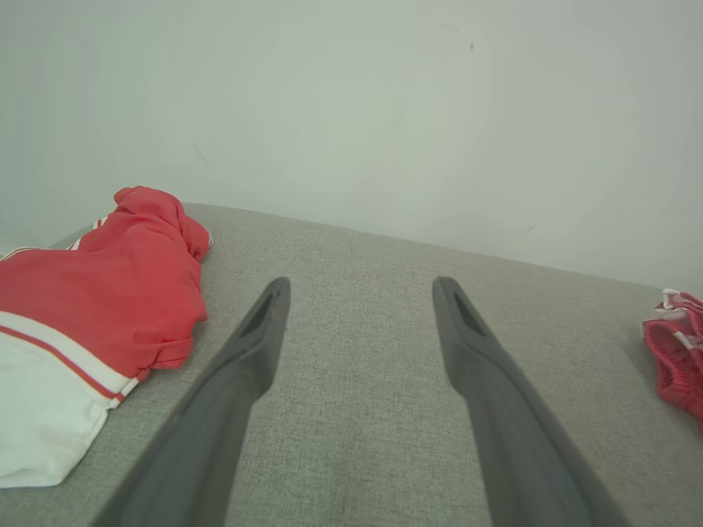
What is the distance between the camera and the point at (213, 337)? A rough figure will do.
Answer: The depth is 25 cm.
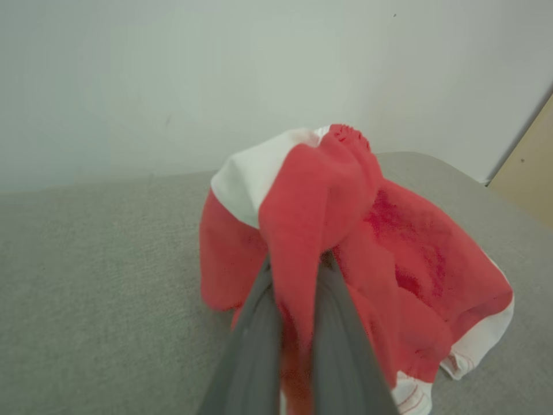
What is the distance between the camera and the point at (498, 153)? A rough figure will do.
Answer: The depth is 99 cm.
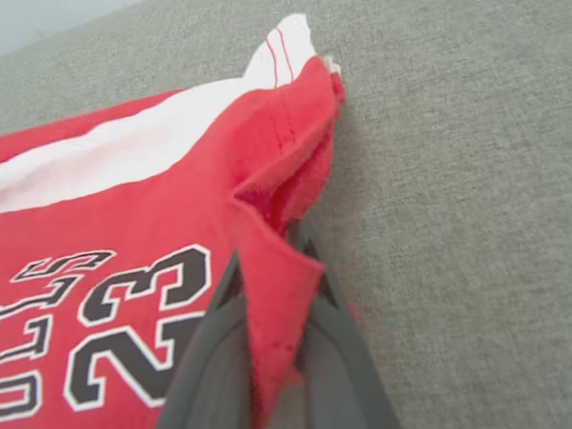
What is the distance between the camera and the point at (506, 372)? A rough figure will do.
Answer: The depth is 11 cm.
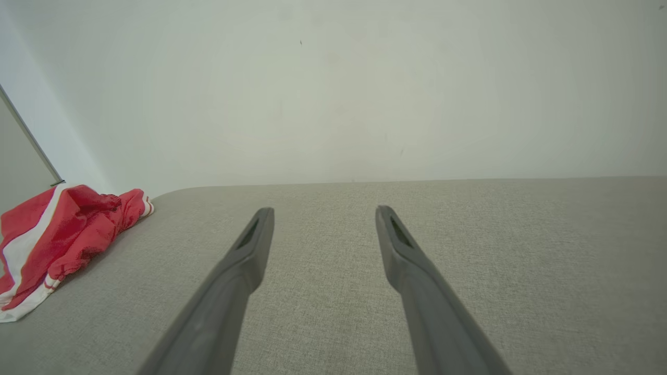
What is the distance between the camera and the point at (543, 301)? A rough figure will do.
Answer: The depth is 19 cm.
